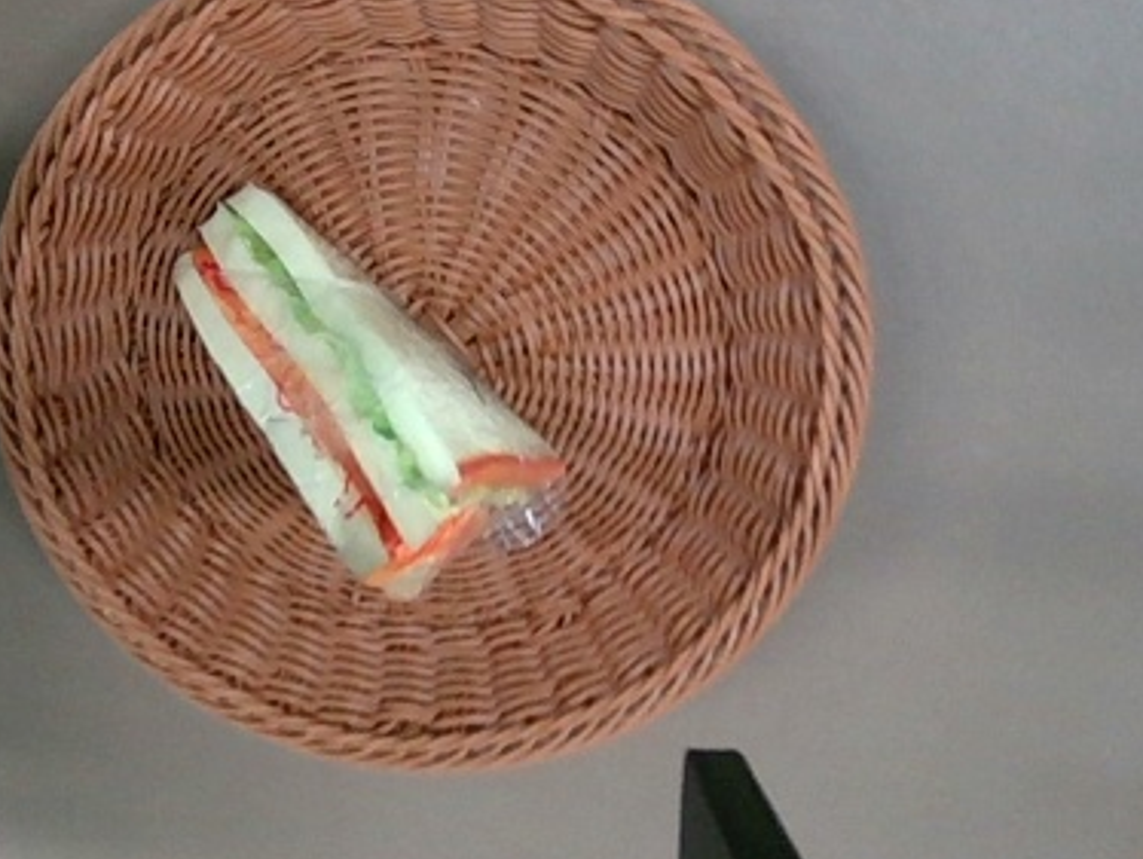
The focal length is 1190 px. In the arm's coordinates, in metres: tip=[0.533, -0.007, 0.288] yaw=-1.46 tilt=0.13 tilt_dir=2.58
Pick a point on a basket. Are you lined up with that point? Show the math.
Basket: pixel (728, 218)
Going straight down, the gripper lands at: (438, 387)
Gap right in the picture ≈ 0.093 m
Gap up in the picture ≈ 0.042 m
Picture right, in the arm's axes = (cos(yaw), sin(yaw)) = (cos(-1.46), sin(-1.46)) = (0.111, -0.994)
Picture up, in the arm's axes = (-sin(yaw), cos(yaw)) = (0.994, 0.111)
Move = gap right · picture right + gap up · picture up = 0.093 · (0.111, -0.994) + 0.042 · (0.994, 0.111) = (0.052, -0.088) m
Target = tip + move = (0.533, -0.007) + (0.052, -0.088) = (0.585, -0.095) m
Distance to move = √(0.052² + (-0.088)²) = 0.102 m
Lined up (within 0.02 m)? 0.102 ≥ 0.02, so no
